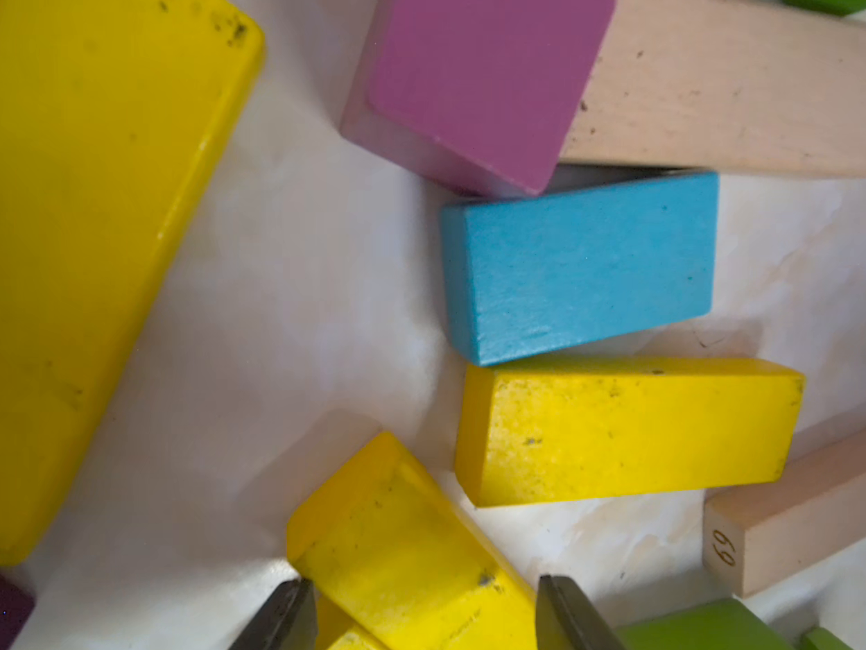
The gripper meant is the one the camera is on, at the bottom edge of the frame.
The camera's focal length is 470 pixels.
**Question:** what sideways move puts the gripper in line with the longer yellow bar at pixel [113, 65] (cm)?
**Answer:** 4.3 centimeters to the left

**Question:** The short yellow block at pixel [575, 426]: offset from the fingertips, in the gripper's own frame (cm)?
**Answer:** 3.5 centimeters to the right / 2.5 centimeters up / 2.4 centimeters forward

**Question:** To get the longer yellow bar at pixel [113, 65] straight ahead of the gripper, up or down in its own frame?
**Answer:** up

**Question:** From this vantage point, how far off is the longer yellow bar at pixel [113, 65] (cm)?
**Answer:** approximately 6.5 centimeters

